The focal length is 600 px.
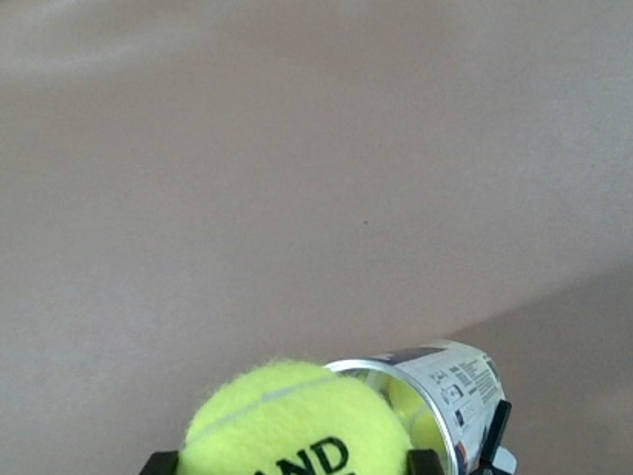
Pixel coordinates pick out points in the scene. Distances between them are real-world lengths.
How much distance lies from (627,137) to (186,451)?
37.4 cm

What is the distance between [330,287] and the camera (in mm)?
439

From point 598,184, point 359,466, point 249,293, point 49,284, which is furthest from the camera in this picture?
point 49,284

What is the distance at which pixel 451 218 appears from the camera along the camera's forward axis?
42.2cm

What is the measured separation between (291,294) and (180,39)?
21.8 cm

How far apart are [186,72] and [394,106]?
165 millimetres

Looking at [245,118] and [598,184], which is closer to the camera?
[598,184]

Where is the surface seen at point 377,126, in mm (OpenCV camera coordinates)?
(45, -81, 435)

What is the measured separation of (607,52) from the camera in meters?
0.403

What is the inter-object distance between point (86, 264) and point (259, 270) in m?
0.146

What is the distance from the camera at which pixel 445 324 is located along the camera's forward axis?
0.420 metres

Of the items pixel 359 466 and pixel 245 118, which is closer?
pixel 359 466

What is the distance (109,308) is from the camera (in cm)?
47.6

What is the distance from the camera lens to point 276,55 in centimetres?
45.4

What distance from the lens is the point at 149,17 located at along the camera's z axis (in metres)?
0.476

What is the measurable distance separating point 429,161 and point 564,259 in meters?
0.116

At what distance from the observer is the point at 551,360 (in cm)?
40.4

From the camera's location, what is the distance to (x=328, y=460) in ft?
0.422

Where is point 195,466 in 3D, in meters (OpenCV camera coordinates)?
(-0.028, 0.053, 0.135)

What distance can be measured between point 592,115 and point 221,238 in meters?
0.281

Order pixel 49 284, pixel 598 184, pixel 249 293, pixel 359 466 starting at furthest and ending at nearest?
1. pixel 49 284
2. pixel 249 293
3. pixel 598 184
4. pixel 359 466

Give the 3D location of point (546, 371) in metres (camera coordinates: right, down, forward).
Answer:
(0.160, 0.093, 0.404)

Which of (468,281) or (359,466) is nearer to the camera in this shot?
(359,466)
